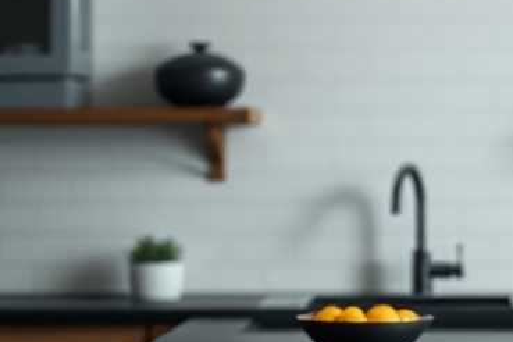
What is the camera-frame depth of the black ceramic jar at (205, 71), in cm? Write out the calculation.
Opposite edges: (153, 75), (245, 75)
Physical span across the line of sight ~ 26.5 cm
Apparent span = 245 - 153 = 92 px
Focal length ~ 1590 px
Depth = focal length * physical span / apparent span = 1590 * 26.5 / 92 = 458.0 cm
